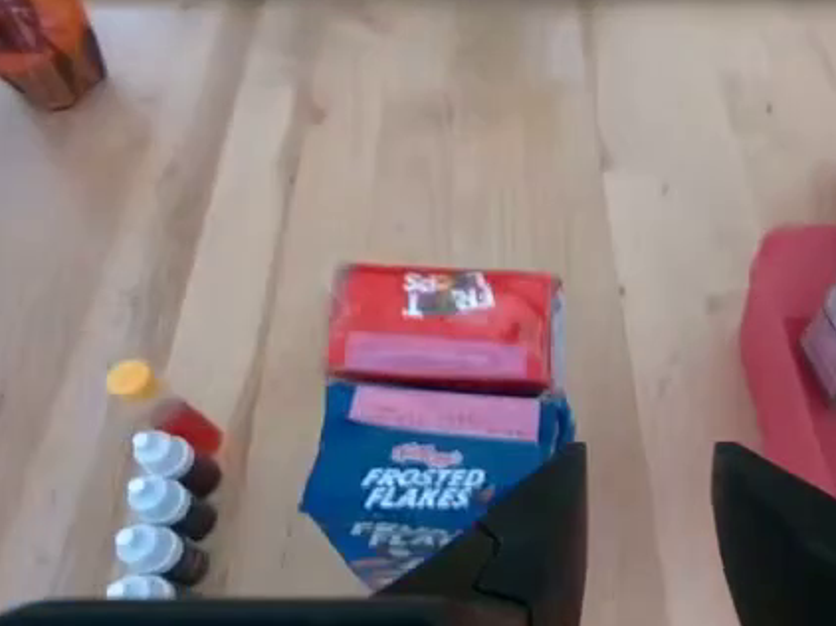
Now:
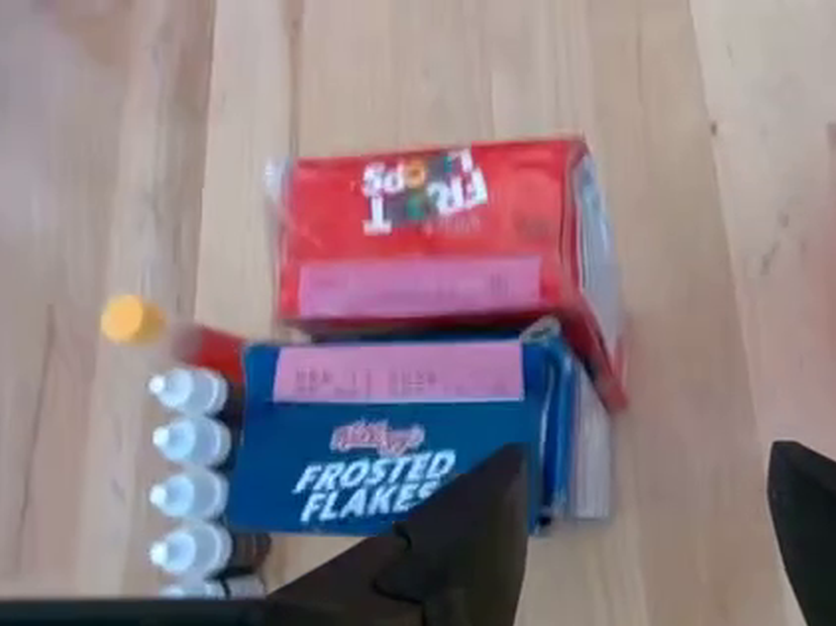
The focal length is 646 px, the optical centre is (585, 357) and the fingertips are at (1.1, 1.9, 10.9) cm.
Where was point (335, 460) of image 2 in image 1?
[393, 467]
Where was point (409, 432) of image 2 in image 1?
[450, 454]
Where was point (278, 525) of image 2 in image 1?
[343, 509]
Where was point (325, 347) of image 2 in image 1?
[391, 389]
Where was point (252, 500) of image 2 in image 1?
[326, 487]
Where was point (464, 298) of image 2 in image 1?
[473, 369]
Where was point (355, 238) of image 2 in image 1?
[395, 319]
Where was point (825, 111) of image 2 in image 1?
[703, 286]
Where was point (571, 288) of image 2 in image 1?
[547, 373]
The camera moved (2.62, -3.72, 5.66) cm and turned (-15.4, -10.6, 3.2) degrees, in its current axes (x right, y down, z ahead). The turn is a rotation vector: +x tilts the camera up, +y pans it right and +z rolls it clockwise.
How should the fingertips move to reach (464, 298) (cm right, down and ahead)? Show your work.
Match in image 1: (473, 369)
Lens distortion: small
With the camera's turn undone = (473, 369) rotated by (15.4, 10.6, -3.2) degrees = (589, 196)
Shift in x = 589 - 464 = 125 px
Pixels from centre = 589 - 585 = 4 px
Depth = (focal length * move right - pixels from centre * move ahead) / shift = (646 * 2.62 - 4 * 5.66) / 125 = (1692.52 - 22.64) / 125 = 1669.88 / 125 = 13.4 cm
Right of the camera = (x - centre x) * depth / focal length = (464 - 585) * 13.4 / 646 = -2.5 cm
Down from the camera = (y - centre y) * depth / focal length = (298 - 357) * 13.4 / 646 = -1.2 cm
Offset = (right, down, depth) - fingertips = (-2.5, -1.2, 13.4) - (1.1, 1.9, 10.9) = (-3.6, -3.1, 2.5) cm
Between the fingers? no
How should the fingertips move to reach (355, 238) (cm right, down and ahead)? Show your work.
Match in image 1: (395, 319)
Lens distortion: small
With the camera's turn undone = (395, 319) rotated by (15.4, 10.6, -3.2) degrees = (507, 150)
Shift in x = 507 - 355 = 152 px
Pixels from centre = 507 - 585 = -78 px
Depth = (focal length * move right - pixels from centre * move ahead) / shift = (646 * 2.62 - (-78) * 5.66) / 152 = (1692.52 - (-441.48)) / 152 = 2134 / 152 = 14.0 cm
Right of the camera = (x - centre x) * depth / focal length = (355 - 585) * 14.0 / 646 = -5.0 cm
Down from the camera = (y - centre y) * depth / focal length = (238 - 357) * 14.0 / 646 = -2.6 cm
Offset = (right, down, depth) - fingertips = (-5.0, -2.6, 14.0) - (1.1, 1.9, 10.9) = (-6.1, -4.5, 3.1) cm
Between the fingers? no
